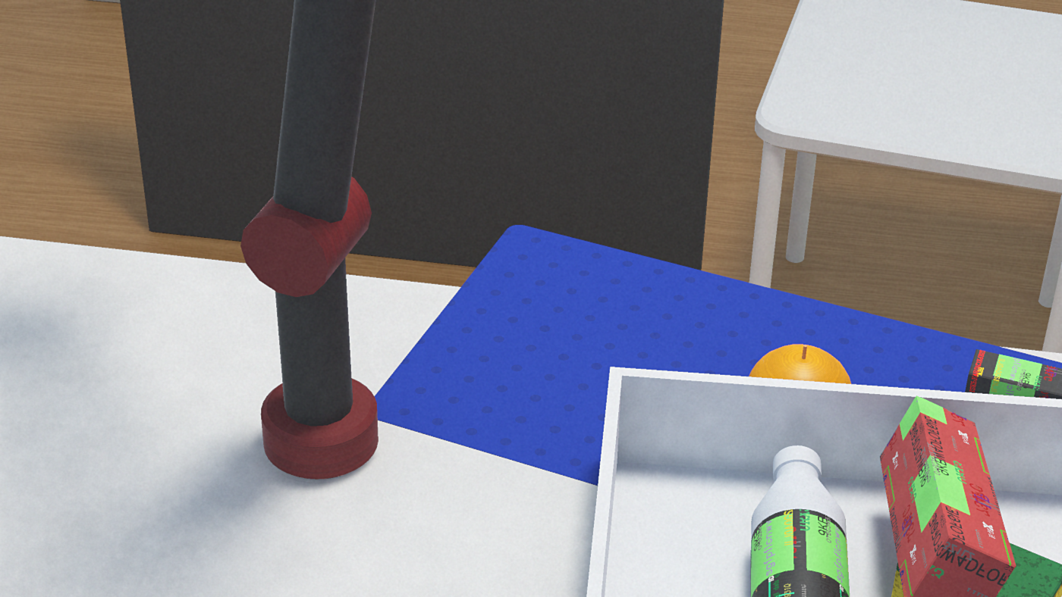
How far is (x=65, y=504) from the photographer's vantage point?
1.19 metres

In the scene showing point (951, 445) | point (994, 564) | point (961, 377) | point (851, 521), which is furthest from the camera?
point (961, 377)

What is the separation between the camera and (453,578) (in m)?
1.15

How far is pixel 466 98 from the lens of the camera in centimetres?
267.5

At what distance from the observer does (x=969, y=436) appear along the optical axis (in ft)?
3.73

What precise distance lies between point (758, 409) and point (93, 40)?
2457mm

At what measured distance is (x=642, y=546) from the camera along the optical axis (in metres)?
1.17

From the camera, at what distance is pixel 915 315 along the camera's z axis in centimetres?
277.0

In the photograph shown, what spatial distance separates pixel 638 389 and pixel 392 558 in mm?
187

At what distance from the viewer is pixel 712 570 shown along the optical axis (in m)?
1.15

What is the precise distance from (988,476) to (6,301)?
0.71m

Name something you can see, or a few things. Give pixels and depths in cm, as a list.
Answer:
- box [944, 507]: 102.6 cm

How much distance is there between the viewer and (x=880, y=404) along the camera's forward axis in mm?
1181

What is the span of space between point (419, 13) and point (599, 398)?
141.3 centimetres

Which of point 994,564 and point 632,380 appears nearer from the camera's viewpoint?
point 994,564

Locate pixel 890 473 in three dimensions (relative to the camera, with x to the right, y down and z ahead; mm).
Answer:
(217, 106, 1139)

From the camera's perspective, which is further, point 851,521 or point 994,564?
point 851,521

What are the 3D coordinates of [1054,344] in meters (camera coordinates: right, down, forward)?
(0.658, 0.058, 2.372)
